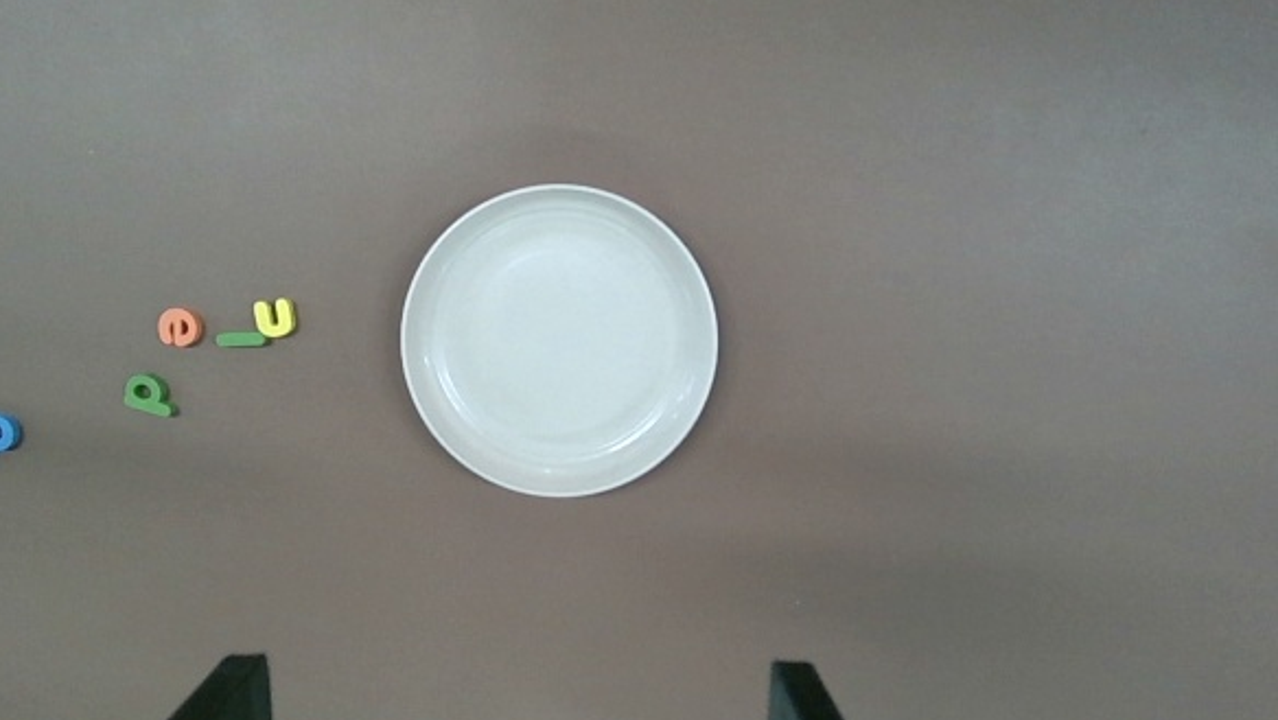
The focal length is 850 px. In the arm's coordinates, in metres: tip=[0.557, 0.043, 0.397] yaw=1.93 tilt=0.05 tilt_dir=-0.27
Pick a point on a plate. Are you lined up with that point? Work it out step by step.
Plate: at (561, 324)
Spot straight below the gripper: (577, 369)
Gap right in the image: about -0.010 m
Gap up in the image: about 0.029 m
Image right, in the arm's axes = (cos(yaw), sin(yaw)) = (cos(1.93), sin(1.93)) = (-0.352, 0.936)
Image up, in the arm's axes = (-sin(yaw), cos(yaw)) = (-0.936, -0.352)
Move = gap right * image right + gap up * image up = -0.010 * (-0.352, 0.936) + 0.029 * (-0.936, -0.352) = (-0.024, -0.020) m
Goal = tip + move = (0.557, 0.043) + (-0.024, -0.020) = (0.533, 0.023) m
Distance to move = sqrt((-0.024)^2 + (-0.020)^2) = 0.031 m
Lined up (within 0.02 m)? 0.031 >= 0.02, so no
